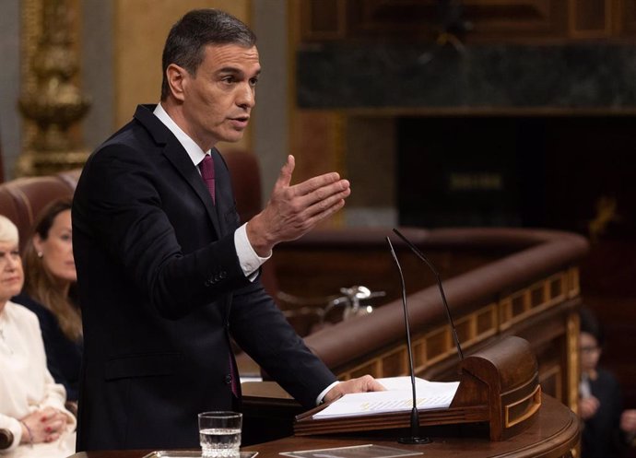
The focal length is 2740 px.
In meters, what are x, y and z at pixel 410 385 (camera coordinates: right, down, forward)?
(0.18, 0.31, 5.43)

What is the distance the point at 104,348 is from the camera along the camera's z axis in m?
5.04

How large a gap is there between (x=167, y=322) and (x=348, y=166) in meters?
11.3

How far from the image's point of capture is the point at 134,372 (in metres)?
5.03

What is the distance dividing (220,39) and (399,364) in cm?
364

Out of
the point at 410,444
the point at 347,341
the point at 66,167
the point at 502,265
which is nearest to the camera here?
the point at 410,444

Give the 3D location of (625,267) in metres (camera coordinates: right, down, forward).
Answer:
(1.88, 0.24, 16.81)

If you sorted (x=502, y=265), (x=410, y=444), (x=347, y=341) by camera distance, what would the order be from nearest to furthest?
(x=410, y=444)
(x=347, y=341)
(x=502, y=265)

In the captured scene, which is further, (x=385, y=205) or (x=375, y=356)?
(x=385, y=205)

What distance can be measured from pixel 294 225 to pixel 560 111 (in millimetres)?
11130

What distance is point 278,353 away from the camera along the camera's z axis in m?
5.54

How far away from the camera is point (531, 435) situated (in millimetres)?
4855

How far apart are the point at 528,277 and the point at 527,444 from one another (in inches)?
255

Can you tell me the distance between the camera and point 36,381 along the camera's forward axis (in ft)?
26.5

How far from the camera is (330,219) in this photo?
53.0ft

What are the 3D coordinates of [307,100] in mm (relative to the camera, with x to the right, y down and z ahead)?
(-61, -743, 15906)

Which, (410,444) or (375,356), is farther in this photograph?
(375,356)

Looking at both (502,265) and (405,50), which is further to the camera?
(405,50)

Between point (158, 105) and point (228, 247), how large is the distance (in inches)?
30.4

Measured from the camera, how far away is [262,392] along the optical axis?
591 centimetres

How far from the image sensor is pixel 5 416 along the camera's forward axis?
758cm

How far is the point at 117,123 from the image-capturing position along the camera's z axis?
633 inches

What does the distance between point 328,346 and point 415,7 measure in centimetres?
843
